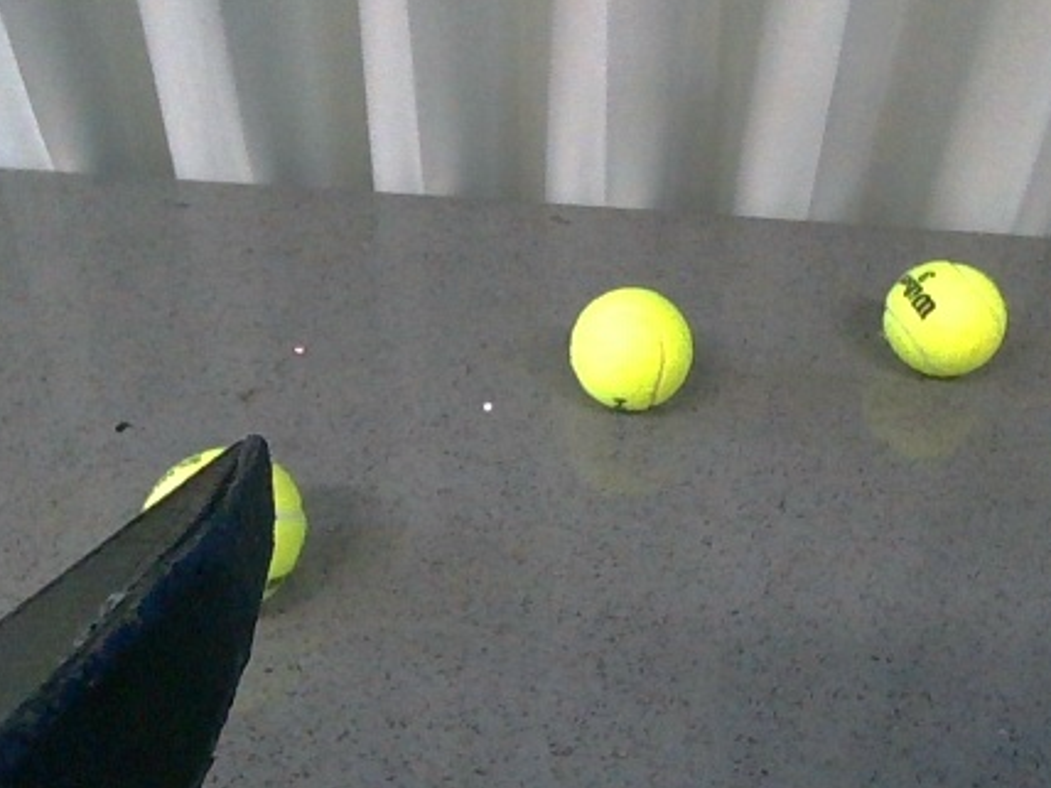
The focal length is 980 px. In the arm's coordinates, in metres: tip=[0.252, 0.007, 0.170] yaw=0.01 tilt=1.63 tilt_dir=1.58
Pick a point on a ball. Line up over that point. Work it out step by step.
Ball: pixel (629, 335)
Going straight down, the gripper lands: below the picture
Error right in the picture ~ 0.029 m
Error up in the picture ~ 0.373 m
Picture right, in the arm's axes = (cos(yaw), sin(yaw)) = (cos(0.01), sin(0.01)) = (1.000, 0.010)
Picture up, in the arm's axes = (-sin(yaw), cos(yaw)) = (-0.010, 1.000)
Move = error right * picture right + error up * picture up = 0.029 * (1.000, 0.010) + 0.373 * (-0.010, 1.000) = (0.025, 0.373) m
New position = tip + move = (0.252, 0.007) + (0.025, 0.373) = (0.277, 0.380) m
Length of the move = sqrt(0.025**2 + 0.373**2) = 0.374 m
Lined up before moving (within 0.02 m)? 0.374 >= 0.02, so no
